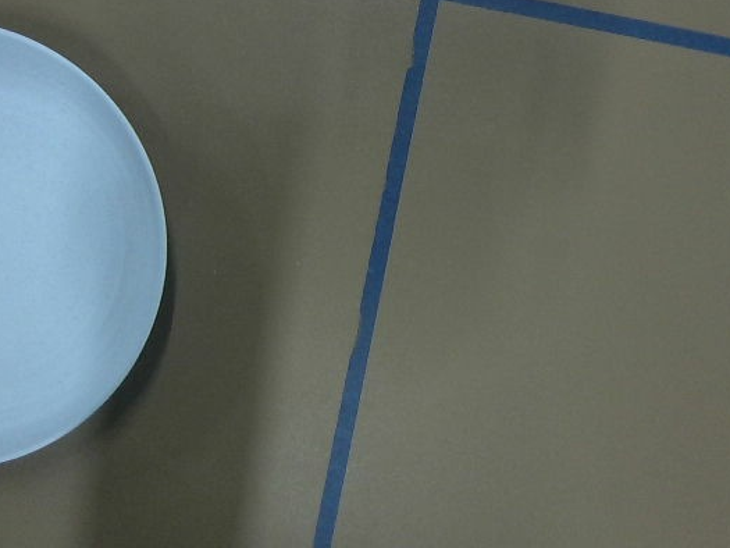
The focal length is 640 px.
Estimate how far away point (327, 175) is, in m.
0.355
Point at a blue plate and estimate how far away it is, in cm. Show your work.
Pixel: (22, 242)
Edge pixels: (46, 47), (46, 445)
Size in pixels = 445 - 47 = 398 px
Actual size ~ 20.6 cm
Distance from the camera = focal length * actual size / size in pixels = 640 * 20.6 / 398 = 33.1 cm
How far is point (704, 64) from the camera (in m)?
0.356
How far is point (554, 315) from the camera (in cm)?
35.8
